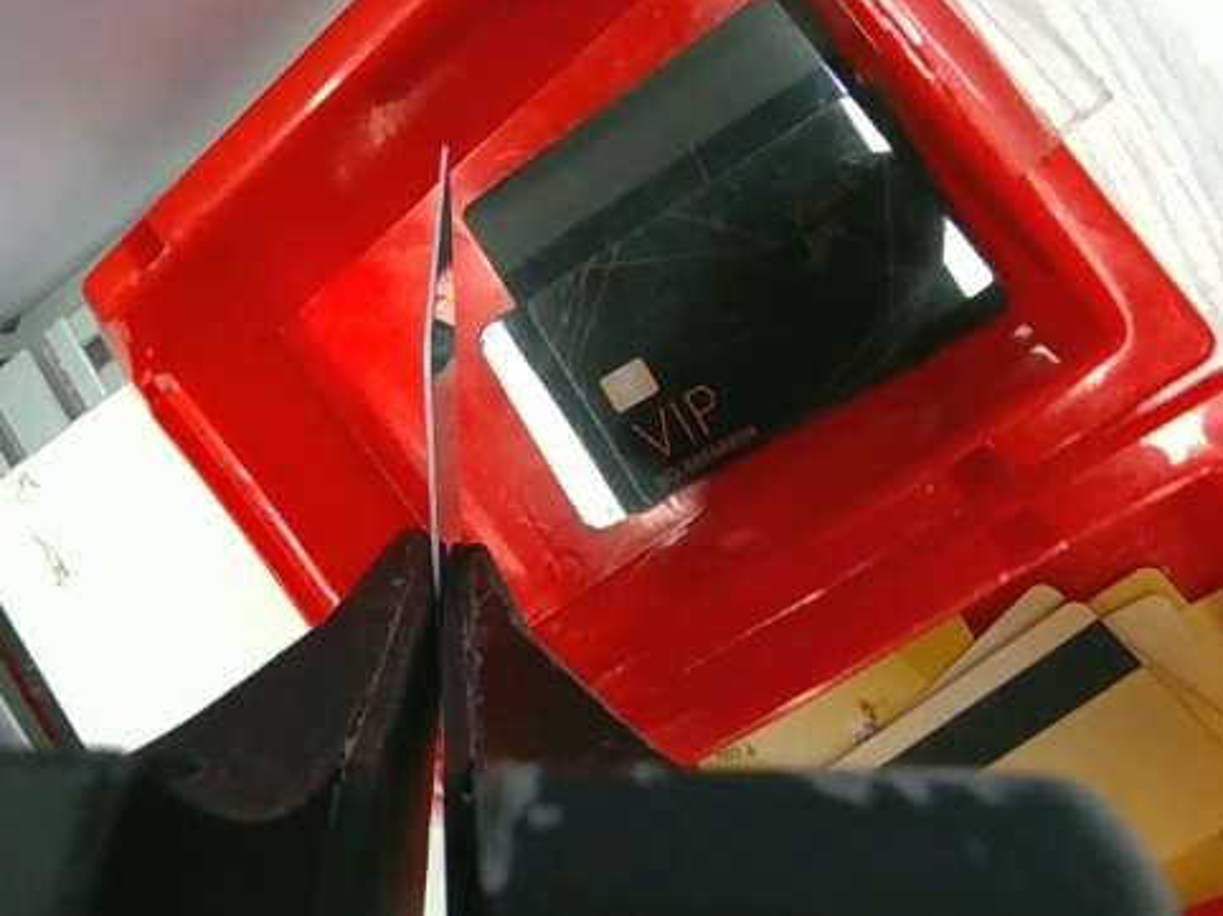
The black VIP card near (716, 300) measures 99 millimetres across.
